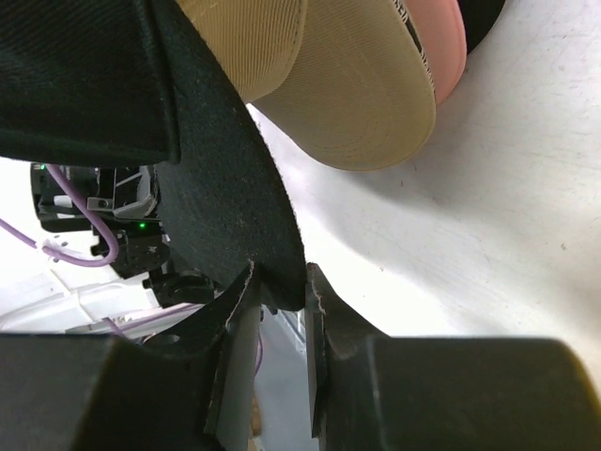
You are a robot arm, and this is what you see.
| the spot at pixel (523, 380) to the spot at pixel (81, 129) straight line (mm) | 114 |
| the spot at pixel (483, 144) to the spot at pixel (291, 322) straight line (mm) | 342 |
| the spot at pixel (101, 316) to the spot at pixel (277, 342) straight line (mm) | 237 |
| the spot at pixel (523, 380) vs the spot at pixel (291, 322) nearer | spot at pixel (523, 380) |
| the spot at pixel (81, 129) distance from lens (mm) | 101 |
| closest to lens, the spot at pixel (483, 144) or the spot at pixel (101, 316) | spot at pixel (483, 144) |
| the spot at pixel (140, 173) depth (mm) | 241 |
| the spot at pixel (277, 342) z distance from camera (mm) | 529 |
